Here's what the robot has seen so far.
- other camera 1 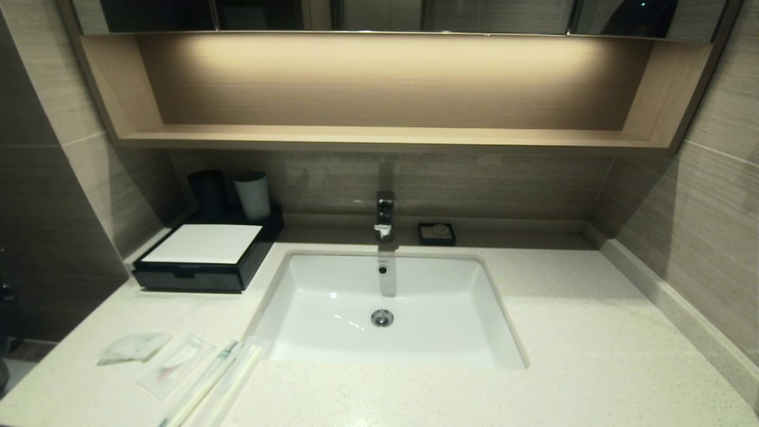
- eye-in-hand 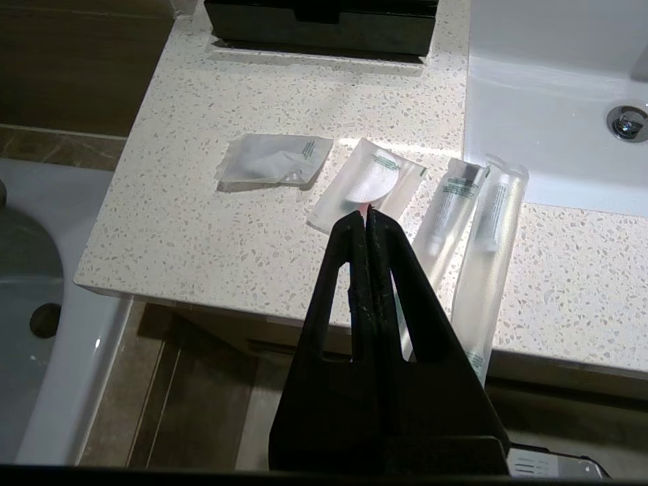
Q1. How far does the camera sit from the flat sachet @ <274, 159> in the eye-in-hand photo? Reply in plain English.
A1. The z-distance from the camera to the flat sachet @ <274, 159> in the eye-in-hand photo is 380 mm.

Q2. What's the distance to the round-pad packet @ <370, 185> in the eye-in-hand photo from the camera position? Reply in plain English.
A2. Measured from the camera, the round-pad packet @ <370, 185> in the eye-in-hand photo is 374 mm away.

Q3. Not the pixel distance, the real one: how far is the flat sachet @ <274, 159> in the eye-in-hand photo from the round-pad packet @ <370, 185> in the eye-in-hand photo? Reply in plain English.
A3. Measured point to point, the flat sachet @ <274, 159> in the eye-in-hand photo and the round-pad packet @ <370, 185> in the eye-in-hand photo are 86 mm apart.

